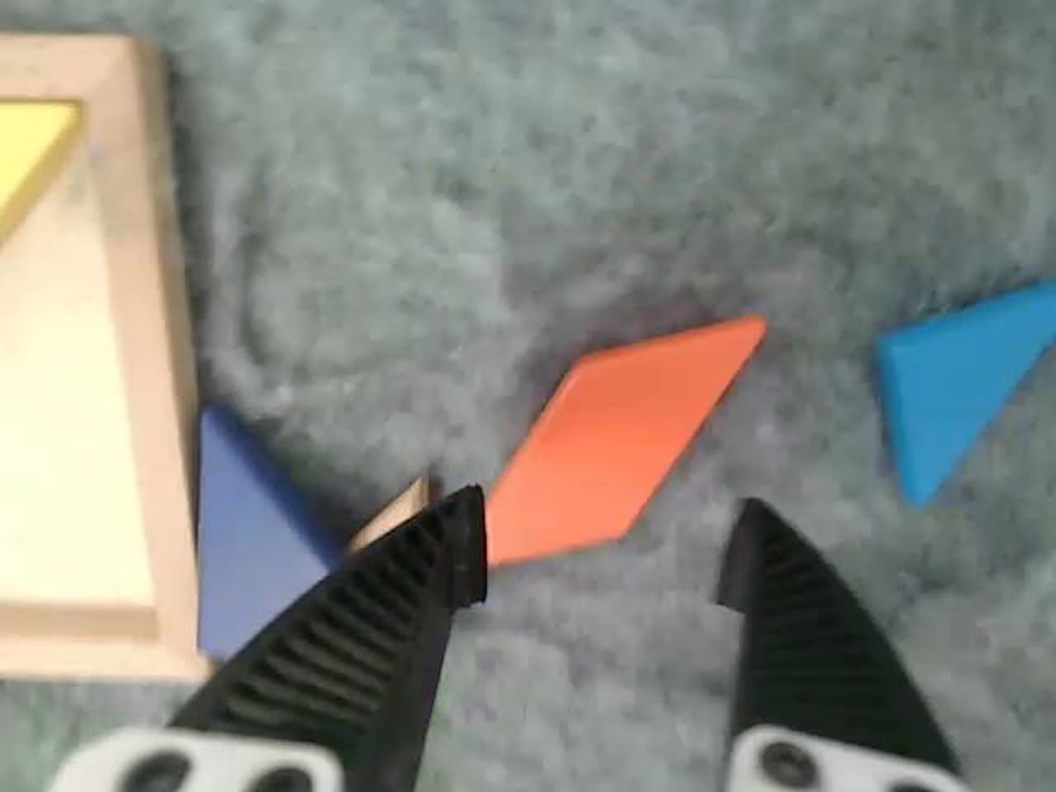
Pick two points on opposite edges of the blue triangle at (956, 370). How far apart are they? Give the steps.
Actual size ≈ 2.3 cm
Edge pixels: (902, 328), (1001, 406)
Size in the image = √((1001 - 902)² + (406 - 328)²) = 126 px
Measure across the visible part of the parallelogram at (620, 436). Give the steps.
Actual size ≈ 2.8 cm
Edge pixels: (556, 391), (669, 471)
Size in the image = √((669 - 556)² + (471 - 391)²) = 138 px
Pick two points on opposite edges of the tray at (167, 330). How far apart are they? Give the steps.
Actual size ≈ 12.7 cm
Edge pixels: (103, 37), (103, 678)
Size in the image = 678 - 37 = 641 px
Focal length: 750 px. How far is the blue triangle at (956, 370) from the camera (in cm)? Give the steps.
Distance = focal length · actual size / size in the image = 750 · 2.3 / 126 = 13.7 cm
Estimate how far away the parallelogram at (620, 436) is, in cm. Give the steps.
Distance = focal length · actual size / size in the image = 750 · 2.8 / 138 = 15.2 cm
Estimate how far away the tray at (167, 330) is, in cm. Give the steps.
Distance = focal length · actual size / size in the image = 750 · 12.7 / 641 = 14.9 cm
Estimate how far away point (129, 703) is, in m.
0.174
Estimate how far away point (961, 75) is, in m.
0.127
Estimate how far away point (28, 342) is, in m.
0.142
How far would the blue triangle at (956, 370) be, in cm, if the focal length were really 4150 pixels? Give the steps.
Distance = focal length · actual size / size in the image = 4150 · 2.3 / 126 = 75.8 cm
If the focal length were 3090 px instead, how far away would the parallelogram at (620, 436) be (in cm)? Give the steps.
Distance = focal length · actual size / size in the image = 3090 · 2.8 / 138 = 62.7 cm
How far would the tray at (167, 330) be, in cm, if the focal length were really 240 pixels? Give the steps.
Distance = focal length · actual size / size in the image = 240 · 12.7 / 641 = 4.8 cm
